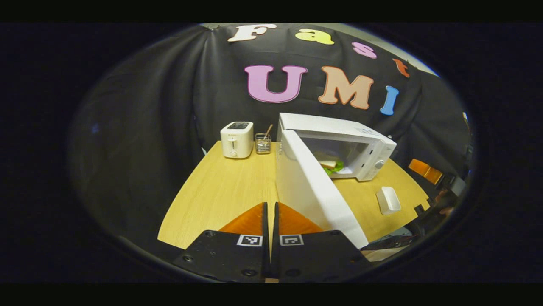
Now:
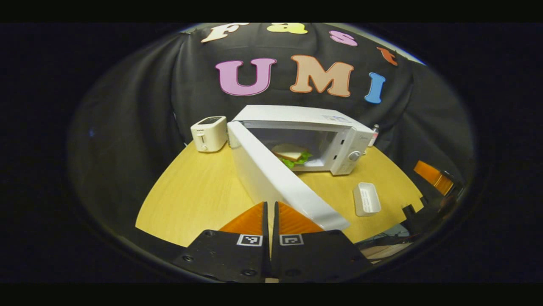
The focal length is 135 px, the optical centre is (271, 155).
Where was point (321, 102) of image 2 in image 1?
[343, 113]
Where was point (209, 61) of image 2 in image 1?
[236, 63]
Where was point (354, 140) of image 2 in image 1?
[382, 150]
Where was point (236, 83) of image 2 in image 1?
[266, 89]
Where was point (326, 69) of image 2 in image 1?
[350, 82]
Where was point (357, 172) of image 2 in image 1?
[376, 178]
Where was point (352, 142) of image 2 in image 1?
[380, 152]
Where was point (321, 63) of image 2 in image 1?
[347, 76]
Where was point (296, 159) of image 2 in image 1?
[333, 167]
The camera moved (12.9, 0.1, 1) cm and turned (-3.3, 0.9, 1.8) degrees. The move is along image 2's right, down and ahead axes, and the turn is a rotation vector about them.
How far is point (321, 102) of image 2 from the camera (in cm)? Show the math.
Same point in image 1: (343, 113)
Lens distortion: too large to triangulate
Estimated depth ≈ 65.7 cm
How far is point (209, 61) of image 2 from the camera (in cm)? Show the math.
Same point in image 1: (236, 63)
Lens distortion: too large to triangulate
Estimated depth ≈ 50.6 cm
